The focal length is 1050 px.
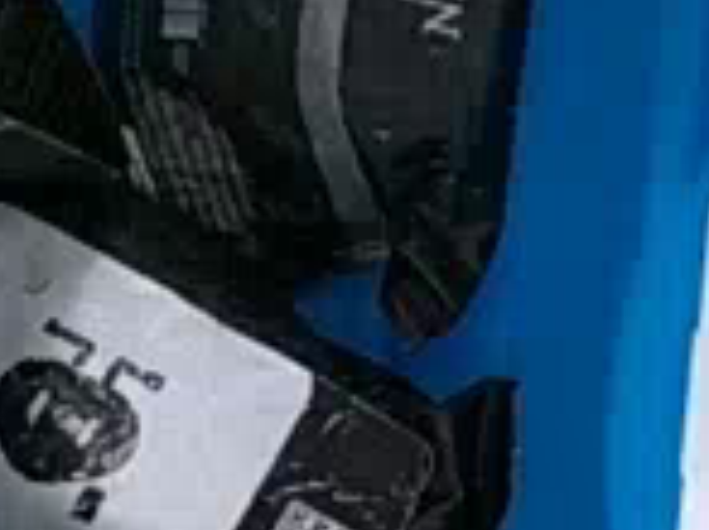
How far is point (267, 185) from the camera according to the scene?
195 millimetres

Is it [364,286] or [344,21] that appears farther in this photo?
[364,286]

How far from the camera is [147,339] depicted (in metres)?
0.178

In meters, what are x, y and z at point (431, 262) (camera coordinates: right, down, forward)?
(0.015, 0.000, 0.199)

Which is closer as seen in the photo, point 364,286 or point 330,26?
point 330,26

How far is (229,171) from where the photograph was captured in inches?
7.64

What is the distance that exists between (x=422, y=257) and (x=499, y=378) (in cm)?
2.7

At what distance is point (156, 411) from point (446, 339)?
6.2 centimetres

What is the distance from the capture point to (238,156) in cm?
19.2

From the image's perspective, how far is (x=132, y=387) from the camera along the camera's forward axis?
17.6 centimetres

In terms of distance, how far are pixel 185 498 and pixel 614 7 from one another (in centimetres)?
11.2

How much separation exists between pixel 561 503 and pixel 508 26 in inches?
3.44

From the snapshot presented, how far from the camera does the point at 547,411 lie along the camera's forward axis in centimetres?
18.4

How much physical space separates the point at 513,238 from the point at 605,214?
24mm

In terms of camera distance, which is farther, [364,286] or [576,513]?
[364,286]

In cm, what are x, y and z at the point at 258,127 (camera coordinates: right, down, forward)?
(-1.6, -2.3, 18.8)

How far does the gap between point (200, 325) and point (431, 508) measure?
0.051 metres

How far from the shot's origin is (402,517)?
0.180 m

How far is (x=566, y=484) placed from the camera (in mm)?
177

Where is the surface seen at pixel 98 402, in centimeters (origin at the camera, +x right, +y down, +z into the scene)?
(-4.1, 2.3, 17.5)

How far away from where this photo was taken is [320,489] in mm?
178
